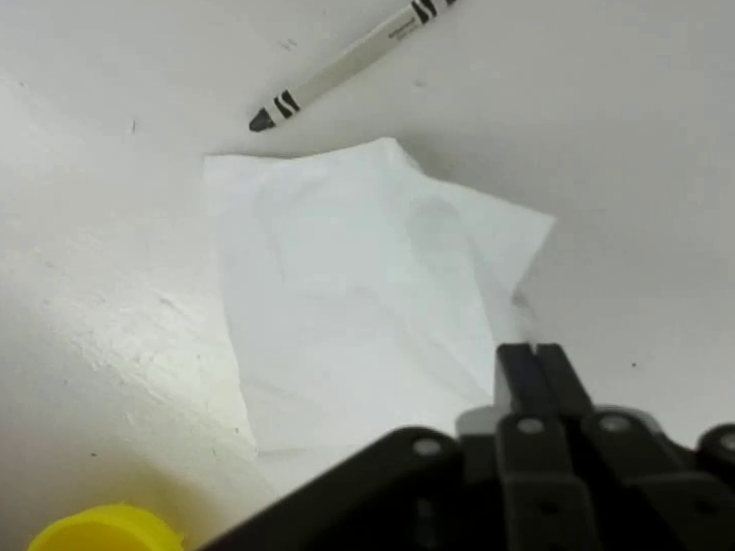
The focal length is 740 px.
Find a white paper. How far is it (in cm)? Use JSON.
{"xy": [353, 300], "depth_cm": 29.0}
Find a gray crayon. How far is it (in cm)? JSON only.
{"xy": [353, 56], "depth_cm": 27.7}
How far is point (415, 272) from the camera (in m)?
0.282
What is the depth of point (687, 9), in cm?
26.5
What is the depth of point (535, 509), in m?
0.096
